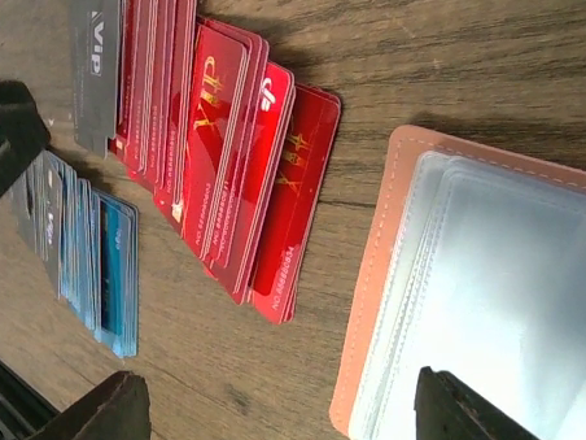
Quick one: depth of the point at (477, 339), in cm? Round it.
approx. 13 centimeters

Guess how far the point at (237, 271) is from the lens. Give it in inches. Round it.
approx. 7 inches

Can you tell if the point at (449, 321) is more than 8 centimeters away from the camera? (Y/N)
Y

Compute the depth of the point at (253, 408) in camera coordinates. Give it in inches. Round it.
approx. 8 inches

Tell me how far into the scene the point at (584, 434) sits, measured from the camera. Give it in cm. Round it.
approx. 11 centimeters

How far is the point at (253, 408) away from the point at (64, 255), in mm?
approx. 163 millimeters

